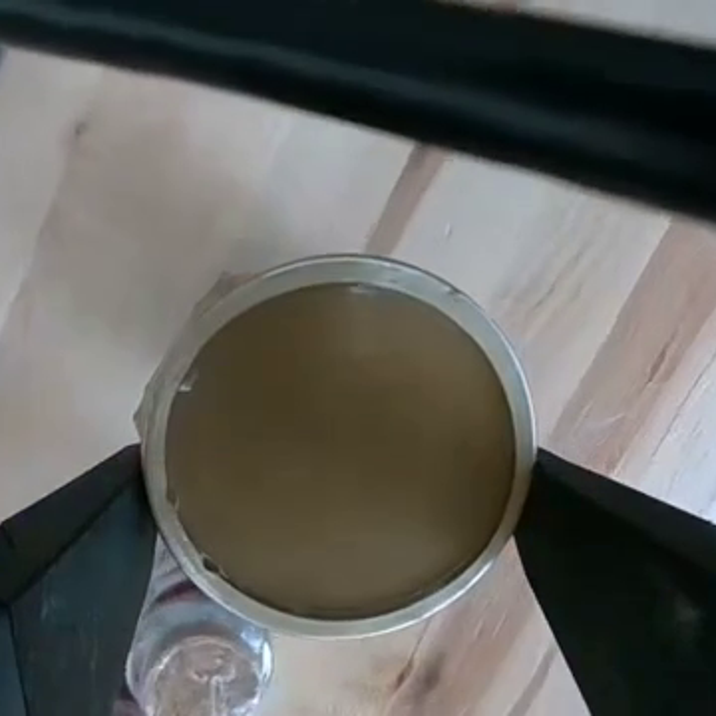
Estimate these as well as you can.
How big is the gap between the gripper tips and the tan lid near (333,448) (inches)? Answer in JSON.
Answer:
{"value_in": 0.6}
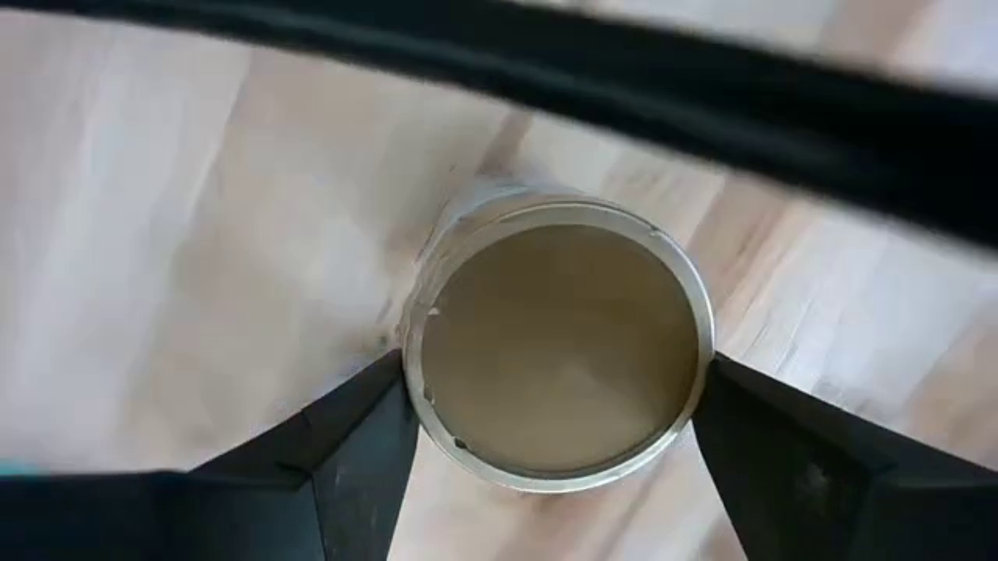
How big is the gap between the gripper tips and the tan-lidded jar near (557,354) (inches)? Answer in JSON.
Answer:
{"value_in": 0.5}
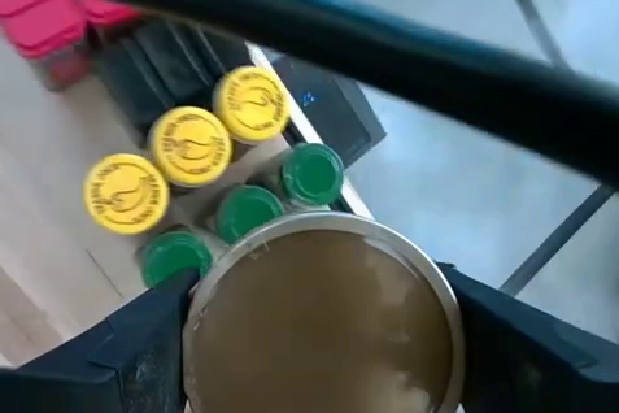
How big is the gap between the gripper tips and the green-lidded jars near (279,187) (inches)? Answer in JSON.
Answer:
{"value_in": 7.4}
